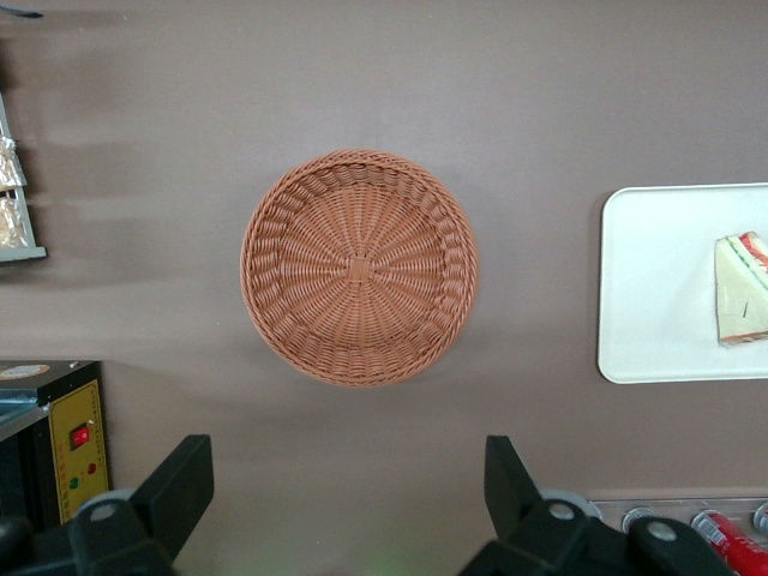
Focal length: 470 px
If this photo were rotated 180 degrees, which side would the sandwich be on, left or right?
left
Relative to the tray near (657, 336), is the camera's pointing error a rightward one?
no
